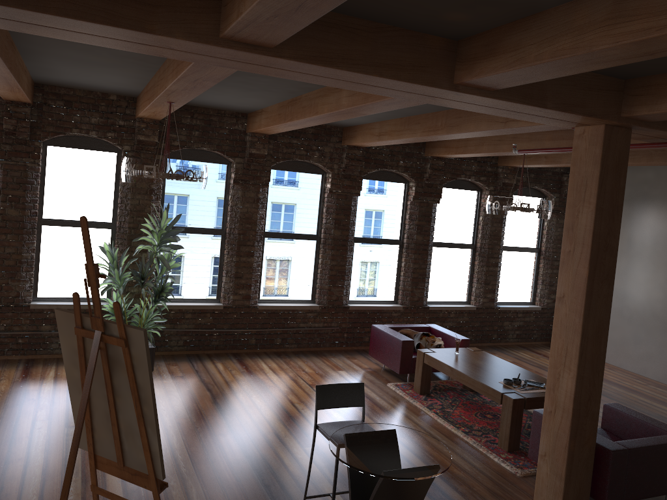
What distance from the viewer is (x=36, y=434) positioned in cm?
515

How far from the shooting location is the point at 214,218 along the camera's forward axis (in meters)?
8.19

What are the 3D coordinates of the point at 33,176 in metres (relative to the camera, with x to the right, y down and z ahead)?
(-3.68, -0.58, 7.09)

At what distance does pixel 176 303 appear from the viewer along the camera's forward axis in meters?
7.94

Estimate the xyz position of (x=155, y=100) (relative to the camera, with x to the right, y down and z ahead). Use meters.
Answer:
(-1.72, -1.19, 5.57)

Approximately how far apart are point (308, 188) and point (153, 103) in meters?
3.34

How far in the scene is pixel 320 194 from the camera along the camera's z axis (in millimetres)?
8799

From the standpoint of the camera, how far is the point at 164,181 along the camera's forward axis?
5.27 metres

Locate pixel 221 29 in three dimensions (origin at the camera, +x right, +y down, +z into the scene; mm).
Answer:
(-575, -991, 2951)

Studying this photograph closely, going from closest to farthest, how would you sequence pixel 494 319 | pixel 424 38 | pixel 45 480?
pixel 424 38
pixel 45 480
pixel 494 319

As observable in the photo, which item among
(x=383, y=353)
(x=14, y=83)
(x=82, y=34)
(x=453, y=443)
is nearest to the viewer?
(x=82, y=34)

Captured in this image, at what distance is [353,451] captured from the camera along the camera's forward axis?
130 inches

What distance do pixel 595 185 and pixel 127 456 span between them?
12.2 ft

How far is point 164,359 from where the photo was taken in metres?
7.64

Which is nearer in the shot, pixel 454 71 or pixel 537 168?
pixel 454 71

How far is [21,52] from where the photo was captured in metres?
5.17

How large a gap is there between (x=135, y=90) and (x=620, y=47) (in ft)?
18.5

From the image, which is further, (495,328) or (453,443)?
(495,328)

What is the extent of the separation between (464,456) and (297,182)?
4594 millimetres

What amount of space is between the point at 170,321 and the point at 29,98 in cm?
329

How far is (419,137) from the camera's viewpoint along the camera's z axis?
6.66m

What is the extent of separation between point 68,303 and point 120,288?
39.2 inches

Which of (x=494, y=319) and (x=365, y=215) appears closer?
(x=365, y=215)
